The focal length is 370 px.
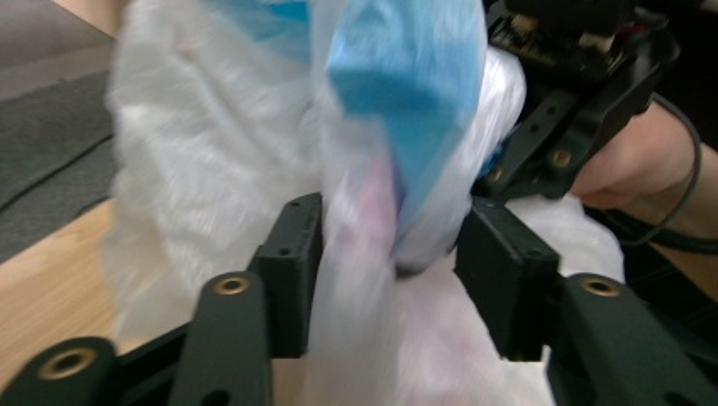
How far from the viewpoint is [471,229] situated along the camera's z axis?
92 mm

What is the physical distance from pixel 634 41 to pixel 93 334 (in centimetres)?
46.8

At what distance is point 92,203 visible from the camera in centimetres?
116.2

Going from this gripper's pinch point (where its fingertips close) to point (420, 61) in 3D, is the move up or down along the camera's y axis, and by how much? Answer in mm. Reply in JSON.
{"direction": "up", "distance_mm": 37}

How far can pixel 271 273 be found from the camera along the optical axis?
0.237ft

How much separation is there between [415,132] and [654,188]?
17.6 cm

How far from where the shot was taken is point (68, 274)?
0.389 m

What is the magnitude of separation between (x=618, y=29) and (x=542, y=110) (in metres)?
0.035

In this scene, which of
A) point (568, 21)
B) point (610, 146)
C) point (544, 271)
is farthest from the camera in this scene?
point (610, 146)

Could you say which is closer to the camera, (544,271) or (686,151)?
(544,271)

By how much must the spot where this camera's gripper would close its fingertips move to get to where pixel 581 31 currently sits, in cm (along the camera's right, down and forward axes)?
(7.1, -7.0, 1.9)

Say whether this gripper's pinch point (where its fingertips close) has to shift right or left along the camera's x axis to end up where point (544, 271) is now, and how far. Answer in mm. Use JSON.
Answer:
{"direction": "right", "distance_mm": 26}

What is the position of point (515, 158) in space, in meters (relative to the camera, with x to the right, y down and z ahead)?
(0.055, -0.016, 0.129)

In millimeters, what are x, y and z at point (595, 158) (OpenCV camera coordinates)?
(103, -20, 159)

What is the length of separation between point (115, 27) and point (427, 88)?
7.218ft

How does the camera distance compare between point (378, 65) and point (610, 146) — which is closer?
point (378, 65)

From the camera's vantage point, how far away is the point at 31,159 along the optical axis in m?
1.195

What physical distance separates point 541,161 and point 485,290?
0.238 feet

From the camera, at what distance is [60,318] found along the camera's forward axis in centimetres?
36.1

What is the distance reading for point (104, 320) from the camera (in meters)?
0.372

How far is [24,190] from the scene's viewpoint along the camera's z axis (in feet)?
3.676

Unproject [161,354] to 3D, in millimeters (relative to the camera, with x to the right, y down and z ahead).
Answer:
(-33, 26, 62)

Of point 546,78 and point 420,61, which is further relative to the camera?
point 546,78

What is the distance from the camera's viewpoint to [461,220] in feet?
0.320

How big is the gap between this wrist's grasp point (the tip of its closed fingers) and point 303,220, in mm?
35

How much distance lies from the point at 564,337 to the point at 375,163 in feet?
0.203

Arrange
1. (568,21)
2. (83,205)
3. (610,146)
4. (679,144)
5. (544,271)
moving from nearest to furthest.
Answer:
(544,271) → (568,21) → (610,146) → (679,144) → (83,205)
